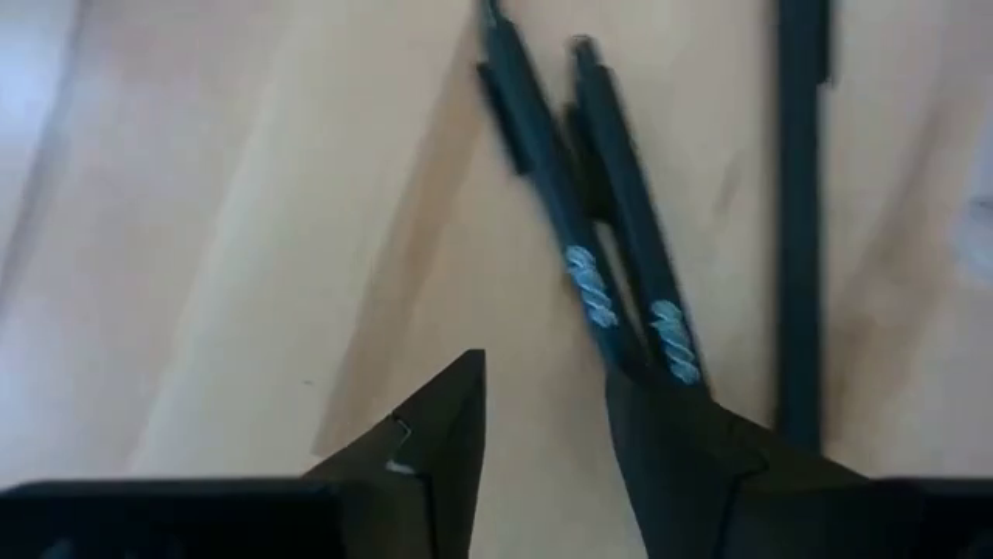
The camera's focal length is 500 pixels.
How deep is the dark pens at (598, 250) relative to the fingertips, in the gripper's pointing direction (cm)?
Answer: 2 cm from the fingertips.
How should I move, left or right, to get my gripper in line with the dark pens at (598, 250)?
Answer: right
